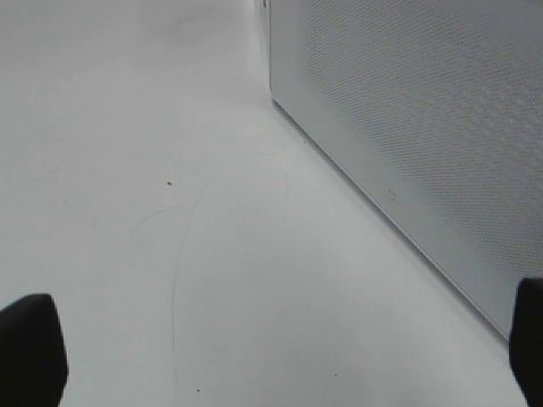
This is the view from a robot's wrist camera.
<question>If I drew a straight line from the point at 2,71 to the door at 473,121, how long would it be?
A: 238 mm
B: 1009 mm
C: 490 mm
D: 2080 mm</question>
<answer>C</answer>
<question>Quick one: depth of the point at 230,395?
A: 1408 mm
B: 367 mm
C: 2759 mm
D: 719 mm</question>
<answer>B</answer>
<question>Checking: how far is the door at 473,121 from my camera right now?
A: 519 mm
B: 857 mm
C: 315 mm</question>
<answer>C</answer>
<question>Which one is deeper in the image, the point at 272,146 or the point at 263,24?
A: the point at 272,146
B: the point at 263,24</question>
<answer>B</answer>
